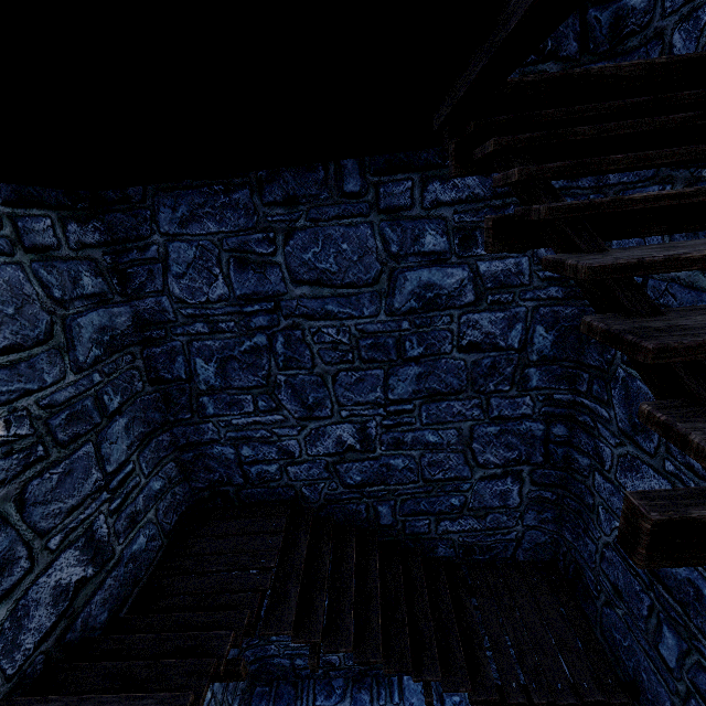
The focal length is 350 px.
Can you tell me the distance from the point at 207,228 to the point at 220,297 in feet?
2.80

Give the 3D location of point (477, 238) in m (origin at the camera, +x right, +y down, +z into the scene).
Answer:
(1.52, -1.40, 4.32)

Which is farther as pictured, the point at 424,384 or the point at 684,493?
the point at 424,384

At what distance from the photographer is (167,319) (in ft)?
15.7

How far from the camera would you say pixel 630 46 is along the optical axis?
11.2 ft

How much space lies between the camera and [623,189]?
3.74 meters

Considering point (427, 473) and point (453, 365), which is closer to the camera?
point (453, 365)

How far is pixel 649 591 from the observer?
393 cm

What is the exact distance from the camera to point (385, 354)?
4.87 m

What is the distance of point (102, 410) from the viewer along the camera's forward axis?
4105mm

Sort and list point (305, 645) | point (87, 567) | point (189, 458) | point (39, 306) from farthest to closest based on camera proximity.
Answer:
point (305, 645)
point (189, 458)
point (87, 567)
point (39, 306)

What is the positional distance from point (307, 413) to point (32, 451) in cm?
301

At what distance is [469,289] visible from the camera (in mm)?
4531

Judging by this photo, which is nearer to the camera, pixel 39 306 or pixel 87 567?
pixel 39 306

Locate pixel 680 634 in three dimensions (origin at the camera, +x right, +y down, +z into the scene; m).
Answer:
(3.29, 2.84, 3.55)

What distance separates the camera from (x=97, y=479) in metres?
3.96

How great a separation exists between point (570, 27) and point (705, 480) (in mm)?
4559

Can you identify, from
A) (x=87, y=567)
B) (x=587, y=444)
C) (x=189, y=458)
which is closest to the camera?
(x=87, y=567)

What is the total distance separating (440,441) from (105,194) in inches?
215

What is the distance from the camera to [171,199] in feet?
14.0

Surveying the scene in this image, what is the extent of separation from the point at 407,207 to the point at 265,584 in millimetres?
4903

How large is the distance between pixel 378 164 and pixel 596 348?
3.48m

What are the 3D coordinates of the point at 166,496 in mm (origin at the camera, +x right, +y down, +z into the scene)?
(-2721, 2095, 5137)
